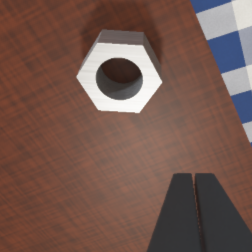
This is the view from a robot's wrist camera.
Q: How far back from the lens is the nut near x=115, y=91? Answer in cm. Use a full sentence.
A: In camera coordinates, the nut near x=115, y=91 has a depth of 20.0 cm.
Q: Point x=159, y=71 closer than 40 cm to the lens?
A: Yes
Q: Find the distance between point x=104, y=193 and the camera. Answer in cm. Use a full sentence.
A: The z-distance from the camera to point x=104, y=193 is 25.9 cm.
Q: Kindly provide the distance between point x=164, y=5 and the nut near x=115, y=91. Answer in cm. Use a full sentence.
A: The vector from point x=164, y=5 to the nut near x=115, y=91 has a length of 5.3 cm.
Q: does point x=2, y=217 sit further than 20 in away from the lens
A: No
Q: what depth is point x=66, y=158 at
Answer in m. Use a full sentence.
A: In this image, the depth of point x=66, y=158 is roughly 0.243 m.
